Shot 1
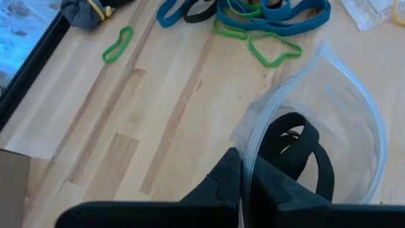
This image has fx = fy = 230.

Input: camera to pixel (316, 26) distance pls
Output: 27.8 cm
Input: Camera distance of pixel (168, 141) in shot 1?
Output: 28.3 cm
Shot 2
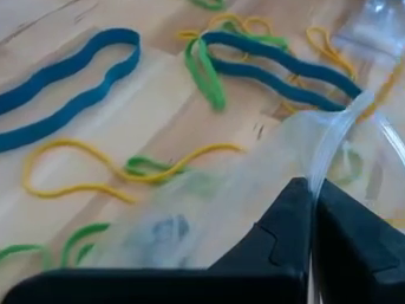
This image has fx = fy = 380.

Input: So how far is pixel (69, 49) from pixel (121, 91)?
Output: 7.2 cm
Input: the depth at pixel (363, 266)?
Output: 5.8 cm
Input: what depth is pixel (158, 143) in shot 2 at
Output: 28.3 cm
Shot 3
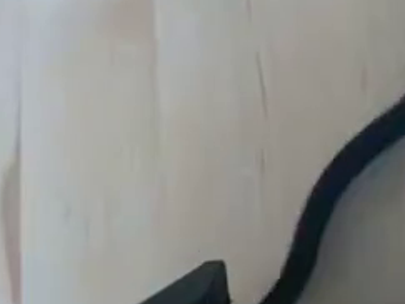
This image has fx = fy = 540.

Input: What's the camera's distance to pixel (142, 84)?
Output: 15.1 cm
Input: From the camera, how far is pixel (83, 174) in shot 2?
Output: 26.4 cm
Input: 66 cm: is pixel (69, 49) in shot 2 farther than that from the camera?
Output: No
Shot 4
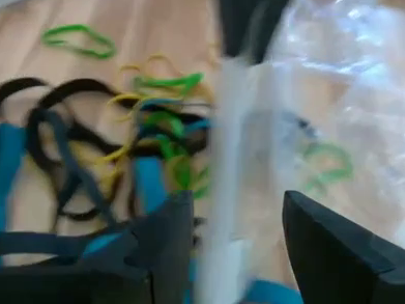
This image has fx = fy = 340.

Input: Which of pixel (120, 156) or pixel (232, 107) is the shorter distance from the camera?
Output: Pixel (232, 107)
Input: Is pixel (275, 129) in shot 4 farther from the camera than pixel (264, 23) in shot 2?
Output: No
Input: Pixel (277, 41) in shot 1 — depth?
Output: 29.1 cm
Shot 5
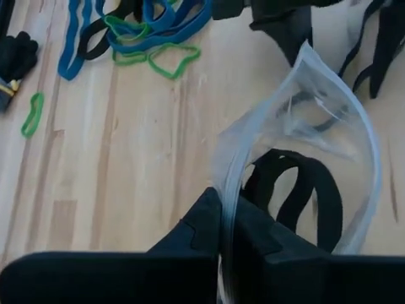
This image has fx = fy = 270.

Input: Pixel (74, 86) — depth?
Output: 39.1 cm
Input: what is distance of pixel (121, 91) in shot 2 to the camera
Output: 31.7 cm
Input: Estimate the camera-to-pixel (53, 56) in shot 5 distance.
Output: 43.6 cm
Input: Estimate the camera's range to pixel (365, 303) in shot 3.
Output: 10.8 cm
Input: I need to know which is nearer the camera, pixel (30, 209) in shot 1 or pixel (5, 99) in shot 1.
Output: Pixel (30, 209) in shot 1
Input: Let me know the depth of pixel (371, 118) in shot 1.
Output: 20.1 cm
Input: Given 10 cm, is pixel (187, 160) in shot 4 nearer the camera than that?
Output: No
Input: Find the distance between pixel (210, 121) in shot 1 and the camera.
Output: 27.6 cm
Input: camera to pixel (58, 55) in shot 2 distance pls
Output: 34.1 cm
